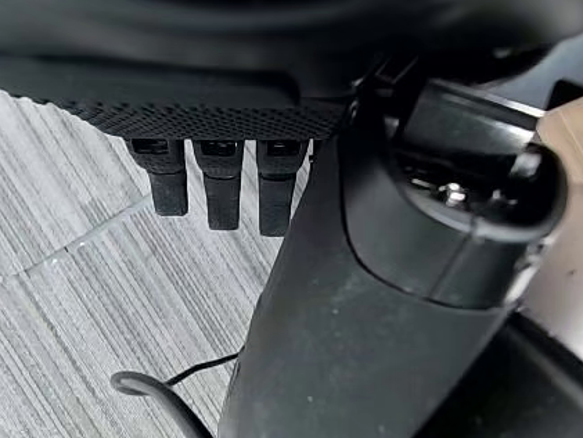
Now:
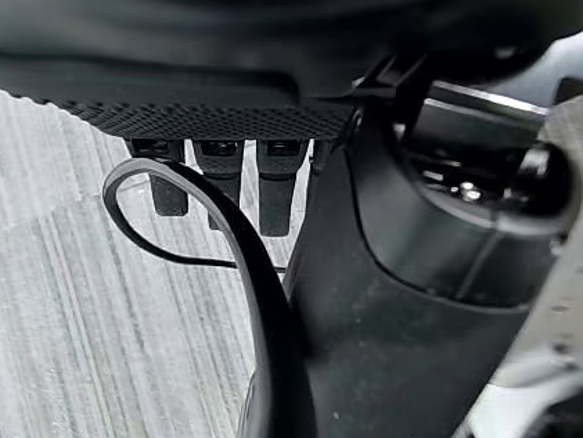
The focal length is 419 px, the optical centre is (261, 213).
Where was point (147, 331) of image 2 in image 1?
[95, 379]
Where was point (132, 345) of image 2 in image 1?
[84, 394]
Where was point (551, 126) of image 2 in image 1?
hidden
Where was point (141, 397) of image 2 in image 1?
[105, 433]
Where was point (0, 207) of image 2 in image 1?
out of view
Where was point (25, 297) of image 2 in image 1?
out of view
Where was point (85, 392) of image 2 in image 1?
out of view
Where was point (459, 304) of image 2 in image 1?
on the gripper
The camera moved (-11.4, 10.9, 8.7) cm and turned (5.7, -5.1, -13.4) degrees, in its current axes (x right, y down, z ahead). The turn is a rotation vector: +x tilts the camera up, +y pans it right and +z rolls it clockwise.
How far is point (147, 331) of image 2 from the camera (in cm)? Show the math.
In image 1: (95, 379)
Lens distortion: small
With the camera's turn undone = (95, 379) rotated by (-5.7, 5.1, 13.4) degrees = (92, 382)
Shift in x = 92 - 147 = -55 px
Pixels from centre = 92 - 261 = -169 px
Depth = (focal length · move right - pixels from centre · move ahead) / shift = (419 · (-11.4) - (-169) · 8.7) / (-55) = (-4776.6 - (-1470.3)) / (-55) = -3306.3 / (-55) = 60.1 cm
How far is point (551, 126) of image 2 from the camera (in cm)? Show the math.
In image 1: hidden, so can't triangulate
Depth ≈ 56.4 cm
